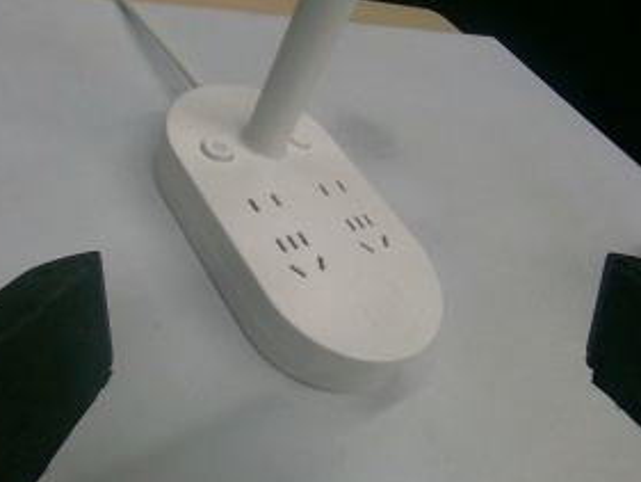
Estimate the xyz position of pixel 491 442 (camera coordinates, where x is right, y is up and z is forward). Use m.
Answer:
(0.080, -0.095, 0.236)

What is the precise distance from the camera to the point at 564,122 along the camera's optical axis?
564 mm

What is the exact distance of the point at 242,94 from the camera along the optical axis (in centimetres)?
27.6

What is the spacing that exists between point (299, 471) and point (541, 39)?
125.4cm

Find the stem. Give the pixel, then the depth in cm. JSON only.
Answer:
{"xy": [304, 53], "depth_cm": 21.1}

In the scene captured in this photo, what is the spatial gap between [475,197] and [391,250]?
0.520 feet

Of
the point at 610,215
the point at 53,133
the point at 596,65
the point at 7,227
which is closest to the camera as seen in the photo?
the point at 7,227

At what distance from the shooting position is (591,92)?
3.612 feet

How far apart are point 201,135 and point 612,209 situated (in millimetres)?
401

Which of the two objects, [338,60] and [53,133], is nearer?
[53,133]

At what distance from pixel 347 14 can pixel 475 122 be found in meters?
0.294

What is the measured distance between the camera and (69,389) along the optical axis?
74 mm

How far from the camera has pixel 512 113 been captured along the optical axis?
514mm

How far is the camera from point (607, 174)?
1.702ft

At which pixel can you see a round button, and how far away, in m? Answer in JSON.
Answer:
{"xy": [220, 147], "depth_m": 0.235}

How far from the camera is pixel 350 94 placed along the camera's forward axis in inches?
15.53

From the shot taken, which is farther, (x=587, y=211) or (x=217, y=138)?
(x=587, y=211)

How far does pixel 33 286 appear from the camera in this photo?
0.233 feet

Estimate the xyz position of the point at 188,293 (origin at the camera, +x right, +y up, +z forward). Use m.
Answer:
(-0.058, -0.023, 0.216)
